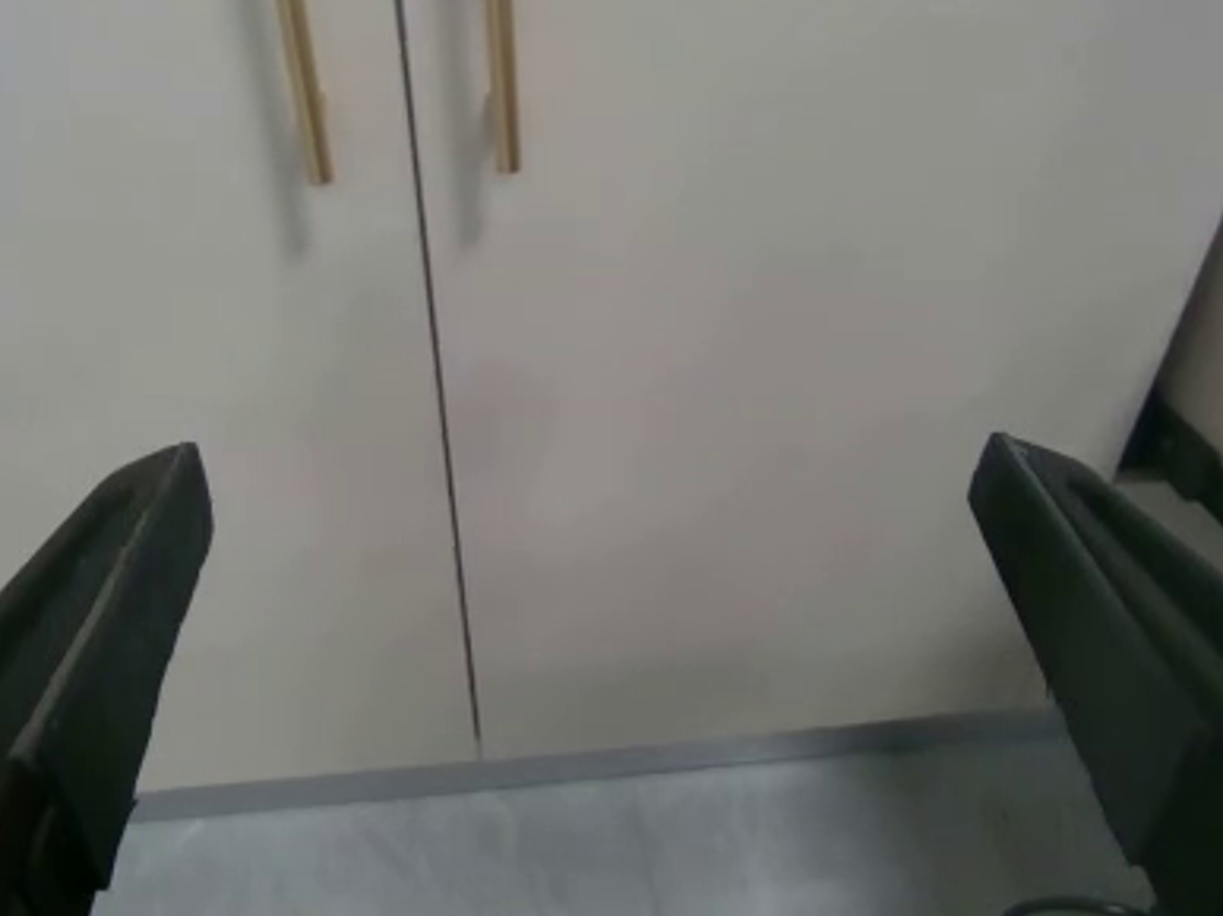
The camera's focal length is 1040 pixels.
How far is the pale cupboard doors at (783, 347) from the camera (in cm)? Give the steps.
Actual span ≈ 39.6 cm
Opposite edges: (447, 347), (1161, 347)
Span in pixels = 1161 - 447 = 714 px
Distance from the camera = focal length · actual span / span in pixels = 1040 · 39.6 / 714 = 57.7 cm
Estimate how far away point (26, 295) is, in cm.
48.2
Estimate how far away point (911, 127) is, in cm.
47.5
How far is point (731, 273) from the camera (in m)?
0.514
